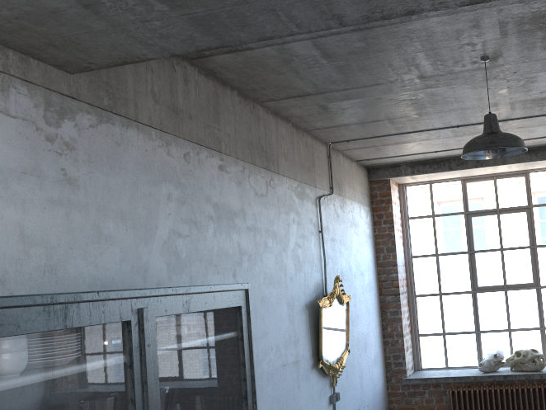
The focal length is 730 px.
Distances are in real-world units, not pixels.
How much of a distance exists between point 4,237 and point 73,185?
59 centimetres

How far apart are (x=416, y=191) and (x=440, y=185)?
381 mm

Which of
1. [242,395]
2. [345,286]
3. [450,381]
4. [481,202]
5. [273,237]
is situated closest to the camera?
[242,395]

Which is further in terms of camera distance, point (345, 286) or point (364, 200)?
point (364, 200)

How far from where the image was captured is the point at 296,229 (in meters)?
7.13

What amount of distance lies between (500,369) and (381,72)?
6075 mm

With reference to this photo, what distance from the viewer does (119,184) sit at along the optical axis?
4.17 m

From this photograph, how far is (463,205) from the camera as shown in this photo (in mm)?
10928

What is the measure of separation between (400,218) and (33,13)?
339 inches

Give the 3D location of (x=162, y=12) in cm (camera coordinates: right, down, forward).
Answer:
(-45, -80, 309)

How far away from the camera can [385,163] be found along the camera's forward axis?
1040 cm

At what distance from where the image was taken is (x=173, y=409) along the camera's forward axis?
331 cm

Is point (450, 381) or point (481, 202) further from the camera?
point (481, 202)

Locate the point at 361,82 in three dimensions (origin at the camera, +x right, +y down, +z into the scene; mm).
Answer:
(741, -1017, 6086)

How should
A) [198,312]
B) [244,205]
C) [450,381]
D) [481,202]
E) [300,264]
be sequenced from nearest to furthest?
[198,312], [244,205], [300,264], [450,381], [481,202]

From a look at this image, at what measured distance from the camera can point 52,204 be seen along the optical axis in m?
3.59

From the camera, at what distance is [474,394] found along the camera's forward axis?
9872 millimetres

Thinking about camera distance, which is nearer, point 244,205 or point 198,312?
point 198,312

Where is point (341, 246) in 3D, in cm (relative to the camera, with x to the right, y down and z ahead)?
(81, 49, 870)

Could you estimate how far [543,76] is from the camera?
20.4 feet

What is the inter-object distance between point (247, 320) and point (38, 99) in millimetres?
1615

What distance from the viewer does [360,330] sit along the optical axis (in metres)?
9.17

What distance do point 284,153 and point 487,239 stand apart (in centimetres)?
500
